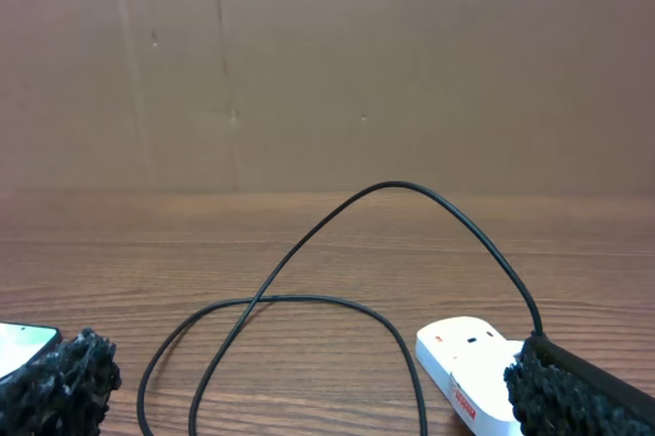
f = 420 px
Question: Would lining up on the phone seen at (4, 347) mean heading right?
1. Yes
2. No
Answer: 2. No

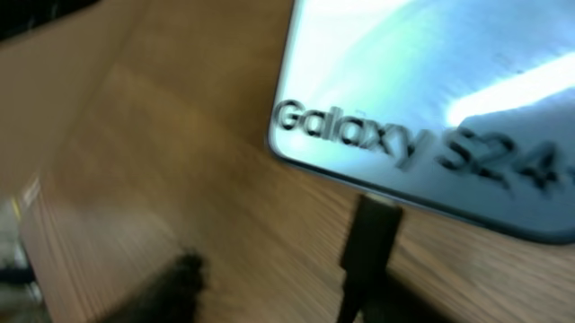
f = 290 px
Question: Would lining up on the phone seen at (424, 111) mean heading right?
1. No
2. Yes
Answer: 2. Yes

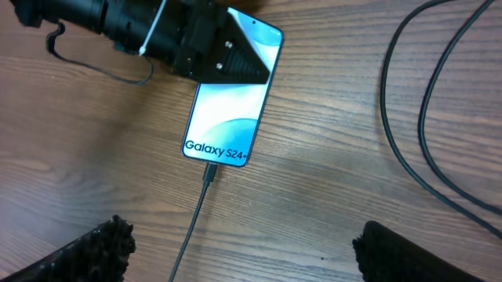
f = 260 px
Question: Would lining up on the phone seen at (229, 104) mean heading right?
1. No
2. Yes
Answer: 1. No

